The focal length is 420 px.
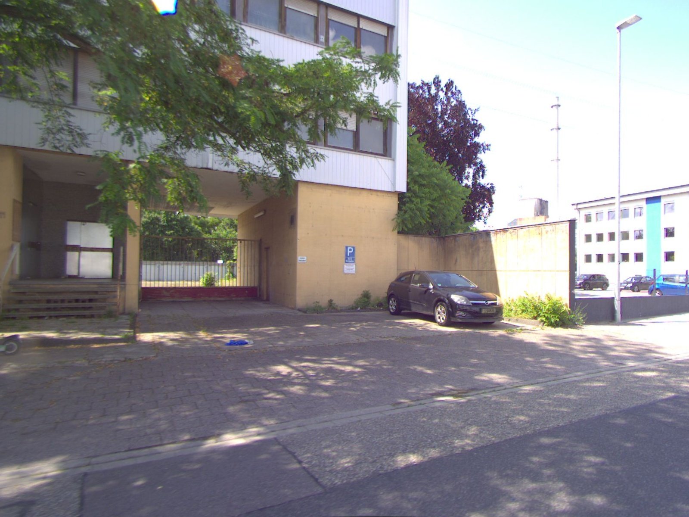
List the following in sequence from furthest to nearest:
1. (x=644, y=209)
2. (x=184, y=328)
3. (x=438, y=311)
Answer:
(x=644, y=209), (x=438, y=311), (x=184, y=328)

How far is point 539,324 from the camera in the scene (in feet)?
36.1

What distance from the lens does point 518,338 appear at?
9358 mm

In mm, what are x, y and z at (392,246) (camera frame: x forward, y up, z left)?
(15938, 455, -1821)

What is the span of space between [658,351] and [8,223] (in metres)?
15.5

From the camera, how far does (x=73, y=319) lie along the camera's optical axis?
34.2ft

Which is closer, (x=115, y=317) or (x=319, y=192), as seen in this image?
(x=115, y=317)

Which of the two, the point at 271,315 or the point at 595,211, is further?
the point at 595,211

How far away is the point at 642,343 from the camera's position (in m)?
9.09

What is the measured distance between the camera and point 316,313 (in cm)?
1341

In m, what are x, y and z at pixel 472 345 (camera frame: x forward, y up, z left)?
(8.53, -1.71, -2.63)

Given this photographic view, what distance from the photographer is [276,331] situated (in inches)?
382

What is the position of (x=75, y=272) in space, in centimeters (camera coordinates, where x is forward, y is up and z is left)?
(1596, -49, 960)

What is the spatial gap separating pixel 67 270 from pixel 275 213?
7.55 meters

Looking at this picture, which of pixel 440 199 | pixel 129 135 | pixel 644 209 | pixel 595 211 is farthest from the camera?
pixel 595 211

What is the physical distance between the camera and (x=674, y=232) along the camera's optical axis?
51.2 meters

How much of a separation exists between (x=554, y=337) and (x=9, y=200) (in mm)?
13836

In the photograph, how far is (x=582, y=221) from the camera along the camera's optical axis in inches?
2529

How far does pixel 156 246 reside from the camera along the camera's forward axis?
1728 cm

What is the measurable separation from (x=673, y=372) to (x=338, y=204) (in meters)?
10.8

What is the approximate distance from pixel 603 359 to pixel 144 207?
827 cm

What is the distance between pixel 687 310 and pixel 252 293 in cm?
1735

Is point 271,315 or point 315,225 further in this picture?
point 315,225
